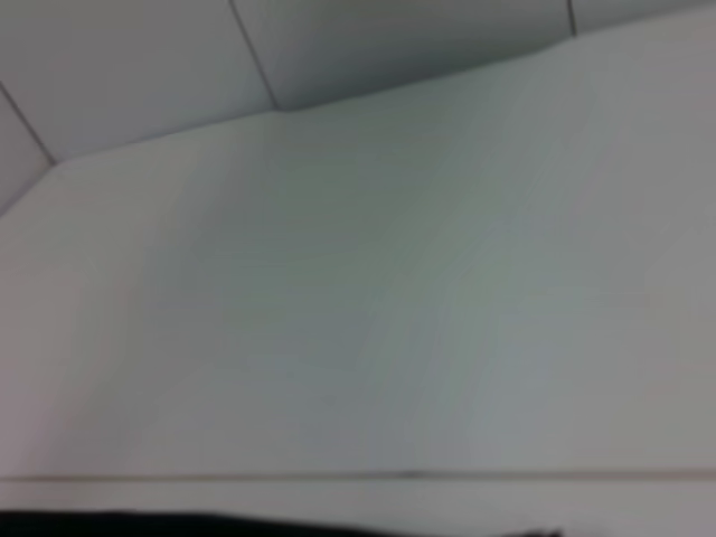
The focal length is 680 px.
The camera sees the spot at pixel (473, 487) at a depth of 36 cm.
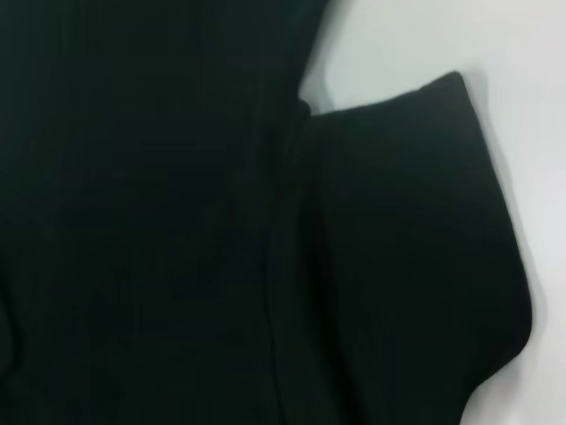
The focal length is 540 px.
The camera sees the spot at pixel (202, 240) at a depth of 33 cm.
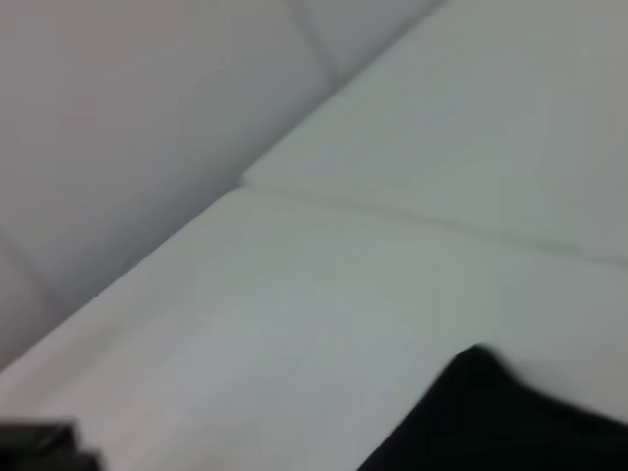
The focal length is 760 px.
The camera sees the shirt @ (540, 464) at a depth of 32 cm.
